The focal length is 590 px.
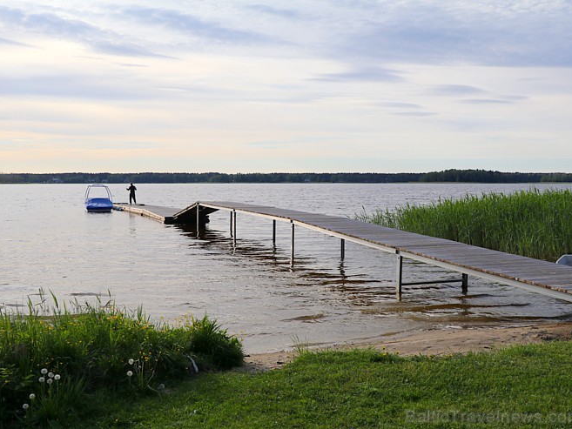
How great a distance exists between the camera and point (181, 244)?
21438 millimetres

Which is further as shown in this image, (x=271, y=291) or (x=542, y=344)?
(x=271, y=291)

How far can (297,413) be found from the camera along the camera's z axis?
4.35 metres

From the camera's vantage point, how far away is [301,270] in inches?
615

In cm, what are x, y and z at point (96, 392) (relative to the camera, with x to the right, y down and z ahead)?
(-152, 142, 470)

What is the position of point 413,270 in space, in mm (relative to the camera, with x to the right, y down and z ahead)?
(3269, 1434, 15222)

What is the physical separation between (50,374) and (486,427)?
3184mm

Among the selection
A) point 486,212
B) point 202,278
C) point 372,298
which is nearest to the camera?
point 372,298

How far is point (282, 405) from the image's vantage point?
14.8 feet

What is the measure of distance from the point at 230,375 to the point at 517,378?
249 cm

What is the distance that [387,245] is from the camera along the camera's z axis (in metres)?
11.6

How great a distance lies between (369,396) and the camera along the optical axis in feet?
15.3

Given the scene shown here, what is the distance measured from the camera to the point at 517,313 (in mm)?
9995

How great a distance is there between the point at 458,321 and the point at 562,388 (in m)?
4.69

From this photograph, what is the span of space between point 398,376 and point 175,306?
6.22m

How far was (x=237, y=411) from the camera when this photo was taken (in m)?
4.44

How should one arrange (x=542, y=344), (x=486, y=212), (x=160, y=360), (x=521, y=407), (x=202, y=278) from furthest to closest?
(x=486, y=212), (x=202, y=278), (x=542, y=344), (x=160, y=360), (x=521, y=407)

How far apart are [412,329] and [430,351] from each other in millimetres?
2219

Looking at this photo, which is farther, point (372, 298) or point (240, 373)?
point (372, 298)

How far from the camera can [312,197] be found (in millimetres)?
73986

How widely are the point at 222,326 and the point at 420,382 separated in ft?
15.2

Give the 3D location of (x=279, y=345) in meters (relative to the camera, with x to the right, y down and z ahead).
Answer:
(-0.08, 1.73, 7.82)

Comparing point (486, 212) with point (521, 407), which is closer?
point (521, 407)
